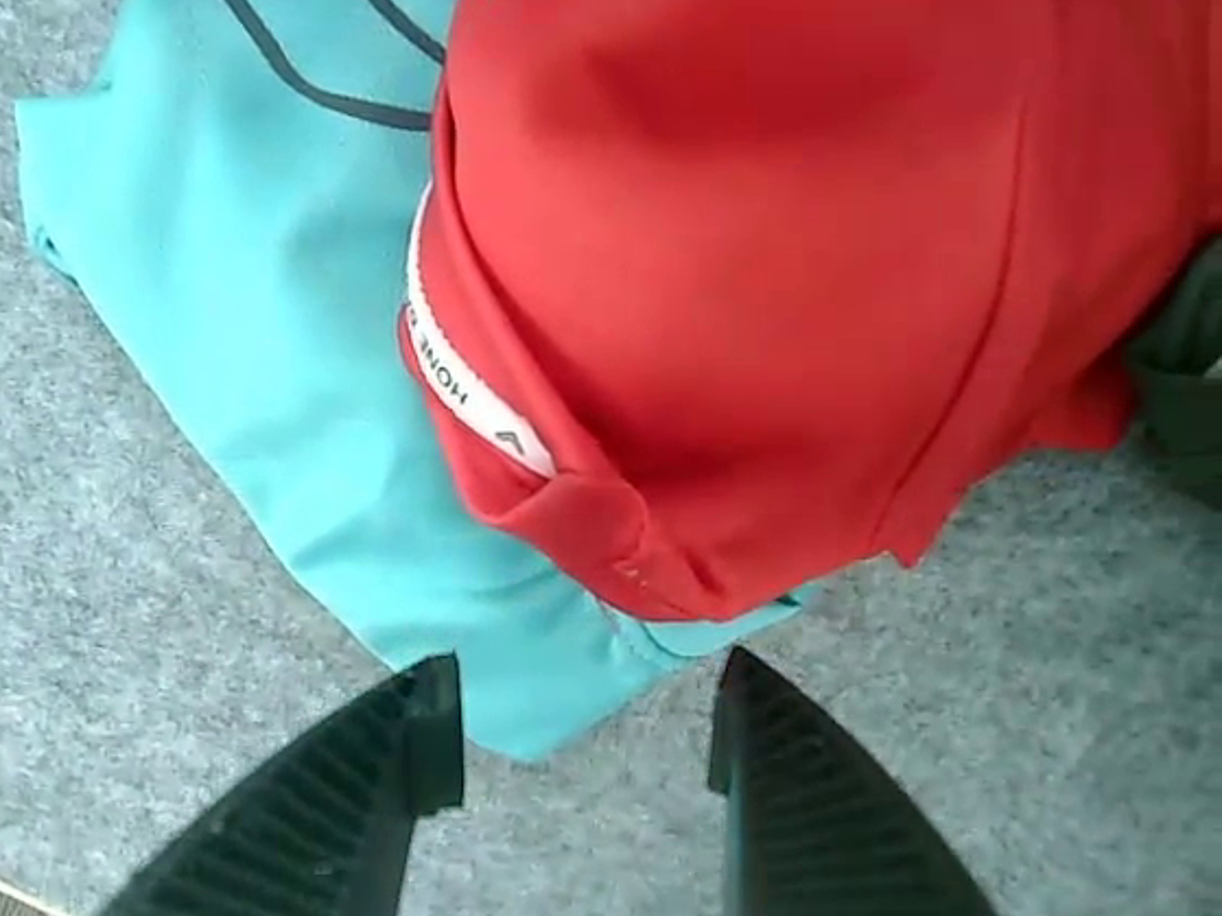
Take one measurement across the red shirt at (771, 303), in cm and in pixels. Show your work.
True size ≈ 12.6 cm
Opposite edges: (409, 303), (1146, 303)
Size in pixels = 1146 − 409 = 737 px
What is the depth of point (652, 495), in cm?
14.5
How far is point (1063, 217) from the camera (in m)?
0.140
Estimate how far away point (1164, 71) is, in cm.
15.8
